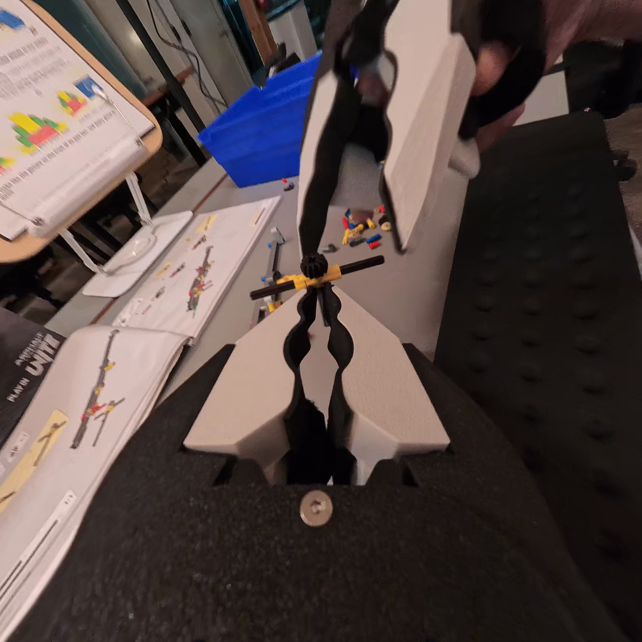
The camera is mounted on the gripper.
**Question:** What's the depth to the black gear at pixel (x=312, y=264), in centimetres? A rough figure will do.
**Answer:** That's 13 centimetres.

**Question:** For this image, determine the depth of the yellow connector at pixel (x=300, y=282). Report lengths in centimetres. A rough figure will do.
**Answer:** It's 14 centimetres away.

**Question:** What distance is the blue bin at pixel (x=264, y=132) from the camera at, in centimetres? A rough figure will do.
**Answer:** It's about 41 centimetres away.

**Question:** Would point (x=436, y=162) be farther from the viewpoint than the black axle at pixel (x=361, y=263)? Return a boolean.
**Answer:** False

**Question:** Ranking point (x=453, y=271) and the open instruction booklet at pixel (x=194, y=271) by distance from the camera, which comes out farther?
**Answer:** The open instruction booklet at pixel (x=194, y=271) is farther.

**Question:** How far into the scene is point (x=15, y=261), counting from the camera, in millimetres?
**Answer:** Approximately 345 millimetres.

